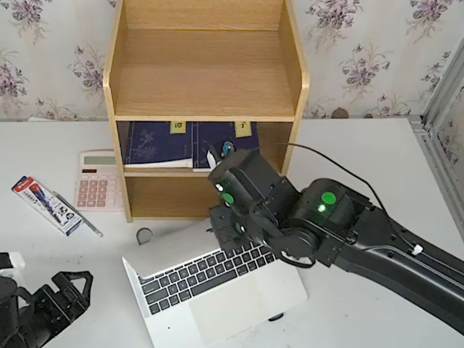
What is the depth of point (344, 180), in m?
1.11
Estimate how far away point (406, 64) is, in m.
1.16
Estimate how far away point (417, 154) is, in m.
1.19
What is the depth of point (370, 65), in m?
1.17
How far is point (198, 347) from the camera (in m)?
0.84
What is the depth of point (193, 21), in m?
0.93
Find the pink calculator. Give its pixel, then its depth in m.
(98, 188), 1.067 m
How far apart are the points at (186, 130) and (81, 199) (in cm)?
29.2
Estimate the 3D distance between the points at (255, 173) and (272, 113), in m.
0.29
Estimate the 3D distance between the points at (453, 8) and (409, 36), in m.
0.10
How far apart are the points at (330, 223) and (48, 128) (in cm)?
93.1
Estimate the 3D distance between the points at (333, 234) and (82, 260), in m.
0.63
